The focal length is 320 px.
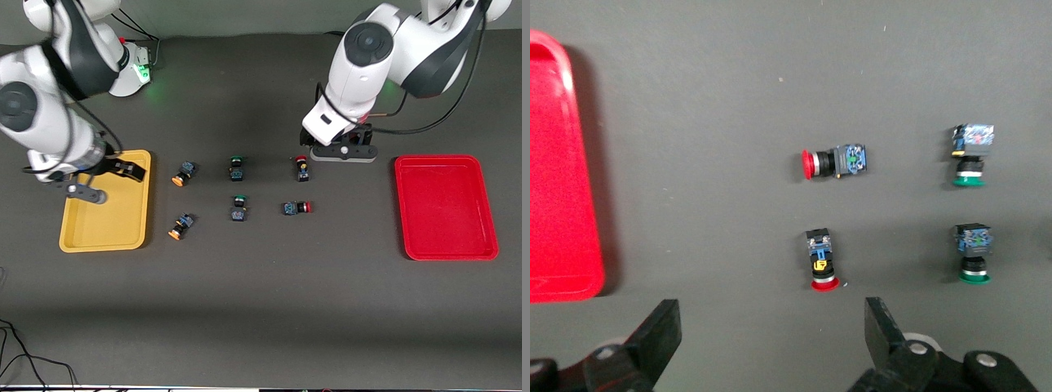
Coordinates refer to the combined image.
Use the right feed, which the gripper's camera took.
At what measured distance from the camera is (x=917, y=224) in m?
0.443

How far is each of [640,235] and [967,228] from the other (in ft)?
1.475

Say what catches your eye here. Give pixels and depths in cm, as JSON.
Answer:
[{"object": "red tray", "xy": [558, 180], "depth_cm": 41.7}]

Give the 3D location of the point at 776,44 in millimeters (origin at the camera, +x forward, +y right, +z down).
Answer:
(398, -21, -196)

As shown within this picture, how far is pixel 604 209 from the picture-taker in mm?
429

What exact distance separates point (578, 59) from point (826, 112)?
32.1 cm

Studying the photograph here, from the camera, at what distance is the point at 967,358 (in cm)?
9.9

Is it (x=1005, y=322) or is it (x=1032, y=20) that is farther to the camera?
(x=1005, y=322)

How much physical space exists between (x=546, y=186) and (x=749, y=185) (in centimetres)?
27.1

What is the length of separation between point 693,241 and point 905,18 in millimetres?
404

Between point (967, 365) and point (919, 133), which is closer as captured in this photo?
point (967, 365)

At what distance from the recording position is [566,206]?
0.423 metres

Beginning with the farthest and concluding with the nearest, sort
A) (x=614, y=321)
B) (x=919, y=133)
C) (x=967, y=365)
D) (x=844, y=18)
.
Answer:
(x=614, y=321), (x=919, y=133), (x=844, y=18), (x=967, y=365)

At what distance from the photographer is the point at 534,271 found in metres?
0.440

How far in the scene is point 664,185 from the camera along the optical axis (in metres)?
0.426

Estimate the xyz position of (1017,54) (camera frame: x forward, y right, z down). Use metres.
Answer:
(0.406, 0.290, -0.188)

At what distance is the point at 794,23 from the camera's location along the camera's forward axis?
0.394 metres

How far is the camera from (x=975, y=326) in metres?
0.471
